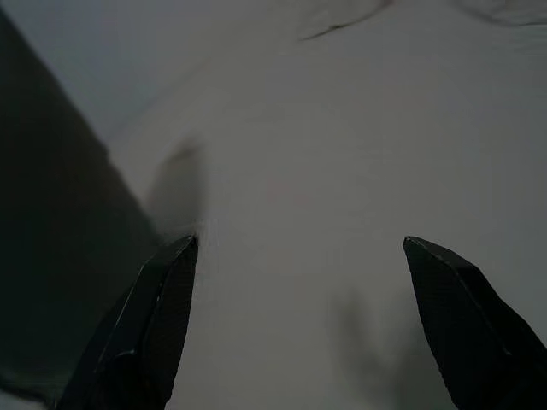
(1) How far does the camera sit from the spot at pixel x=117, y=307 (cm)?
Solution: around 7.3 centimeters
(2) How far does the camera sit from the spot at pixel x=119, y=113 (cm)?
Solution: around 90.8 centimeters
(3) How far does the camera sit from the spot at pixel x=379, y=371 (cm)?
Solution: around 24.3 centimeters
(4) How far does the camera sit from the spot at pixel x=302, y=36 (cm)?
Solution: around 74.4 centimeters
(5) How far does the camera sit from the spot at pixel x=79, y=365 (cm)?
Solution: around 6.2 centimeters
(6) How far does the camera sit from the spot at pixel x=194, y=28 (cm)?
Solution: around 84.4 centimeters
